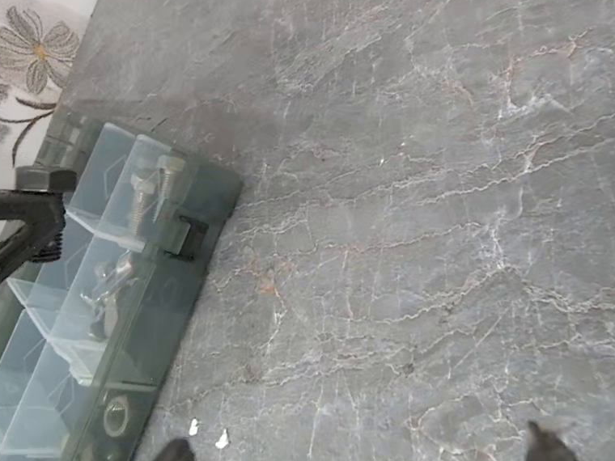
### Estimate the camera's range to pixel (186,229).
37.2 centimeters

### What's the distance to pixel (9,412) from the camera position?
44.9 centimeters

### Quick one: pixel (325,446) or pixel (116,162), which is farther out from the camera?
pixel (116,162)

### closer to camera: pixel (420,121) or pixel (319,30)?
pixel (420,121)

